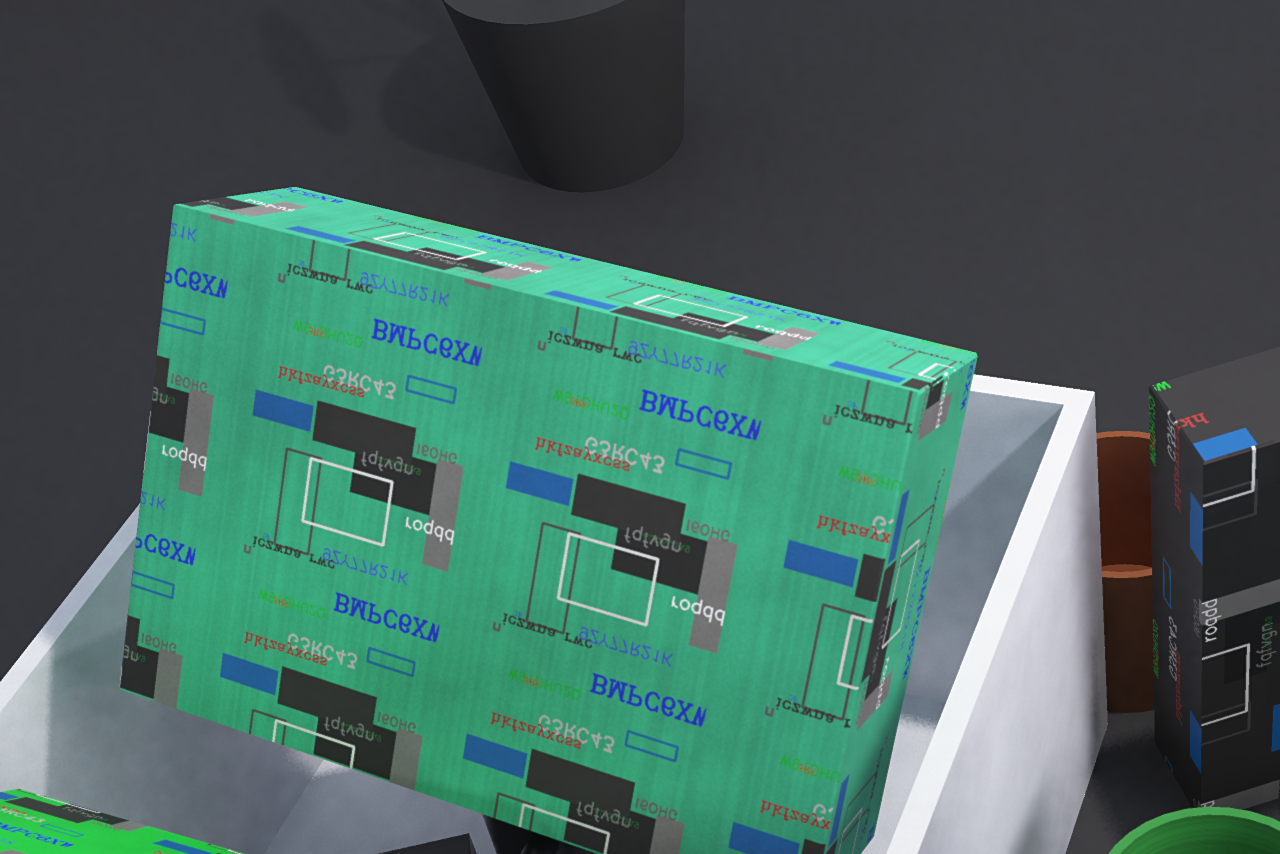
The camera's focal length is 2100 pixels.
[INFO] d(the spot at 12,49, the box located at 536,527): 87.3 cm
[INFO] the spot at 1015,7 / the spot at 1069,468 distance: 56.2 cm
[INFO] camera depth of the spot at 1015,7: 116.6 cm
[INFO] nearer of the spot at 12,49 and the box located at 536,527: the box located at 536,527
